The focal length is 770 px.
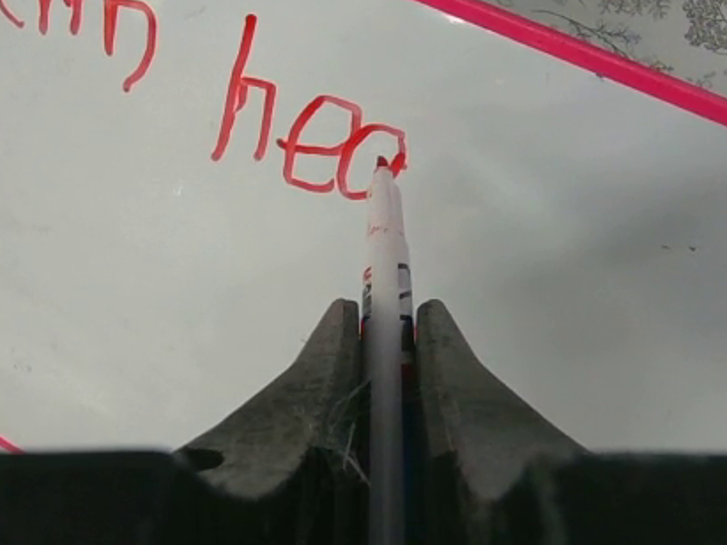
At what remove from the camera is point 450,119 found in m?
0.216

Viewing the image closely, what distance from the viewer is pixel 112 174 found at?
0.924ft

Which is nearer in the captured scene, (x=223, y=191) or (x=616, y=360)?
(x=616, y=360)

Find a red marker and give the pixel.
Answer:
(386, 253)

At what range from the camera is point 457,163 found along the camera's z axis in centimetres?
22.1

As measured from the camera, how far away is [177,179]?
26.9 cm

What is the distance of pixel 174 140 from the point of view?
0.262m

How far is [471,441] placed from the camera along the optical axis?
0.262 ft

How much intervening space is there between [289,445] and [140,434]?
288mm

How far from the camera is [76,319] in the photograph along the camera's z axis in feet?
1.078

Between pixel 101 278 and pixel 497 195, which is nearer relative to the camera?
pixel 497 195

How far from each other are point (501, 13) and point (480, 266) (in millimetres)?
75

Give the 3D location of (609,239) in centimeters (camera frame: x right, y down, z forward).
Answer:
(6.9, -0.9, 21.2)

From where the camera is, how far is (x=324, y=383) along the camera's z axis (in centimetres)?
9.8

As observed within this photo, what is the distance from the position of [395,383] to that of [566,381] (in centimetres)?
14.1

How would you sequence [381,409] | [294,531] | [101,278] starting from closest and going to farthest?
[294,531], [381,409], [101,278]

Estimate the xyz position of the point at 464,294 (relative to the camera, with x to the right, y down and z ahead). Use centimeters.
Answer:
(3.2, 0.7, 24.0)

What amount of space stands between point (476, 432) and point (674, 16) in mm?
421
